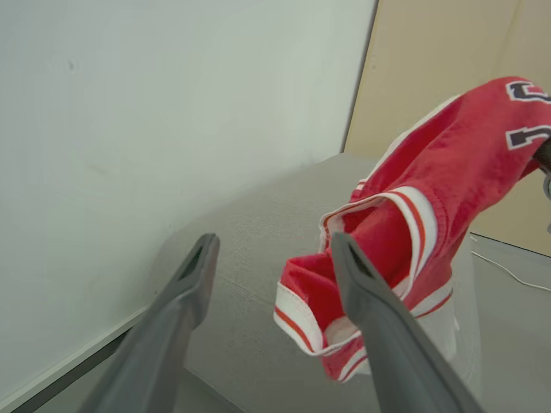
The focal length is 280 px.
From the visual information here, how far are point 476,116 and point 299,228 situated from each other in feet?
1.26

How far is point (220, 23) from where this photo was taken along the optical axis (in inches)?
24.19

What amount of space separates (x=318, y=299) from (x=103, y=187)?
46.7 cm

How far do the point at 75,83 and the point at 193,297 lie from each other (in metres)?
0.48

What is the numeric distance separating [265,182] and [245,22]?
490mm

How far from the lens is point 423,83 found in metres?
1.23

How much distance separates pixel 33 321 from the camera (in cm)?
44.7

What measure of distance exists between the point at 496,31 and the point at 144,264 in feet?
4.76

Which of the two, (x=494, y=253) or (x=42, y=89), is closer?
(x=42, y=89)

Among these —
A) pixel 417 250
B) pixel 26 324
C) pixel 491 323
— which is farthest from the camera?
pixel 491 323

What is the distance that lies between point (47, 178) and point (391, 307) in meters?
0.51

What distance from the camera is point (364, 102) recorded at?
136.8 cm

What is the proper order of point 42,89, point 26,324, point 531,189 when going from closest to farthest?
point 42,89
point 26,324
point 531,189

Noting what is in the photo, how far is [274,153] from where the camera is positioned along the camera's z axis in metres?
1.01

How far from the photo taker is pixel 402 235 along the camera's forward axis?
0.581 ft

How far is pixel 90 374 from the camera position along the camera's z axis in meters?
0.56

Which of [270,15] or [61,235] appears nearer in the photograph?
[61,235]

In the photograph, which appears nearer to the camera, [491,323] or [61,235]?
[61,235]

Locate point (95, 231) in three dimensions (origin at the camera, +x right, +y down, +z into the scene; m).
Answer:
(-0.335, 0.046, 0.506)

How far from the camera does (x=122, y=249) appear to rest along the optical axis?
22.52 inches

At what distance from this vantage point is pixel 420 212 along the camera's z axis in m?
0.17

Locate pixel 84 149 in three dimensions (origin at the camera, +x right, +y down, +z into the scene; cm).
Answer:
(-31.4, -9.4, 44.9)

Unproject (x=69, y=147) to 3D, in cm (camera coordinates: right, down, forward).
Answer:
(-32.4, -9.3, 42.9)
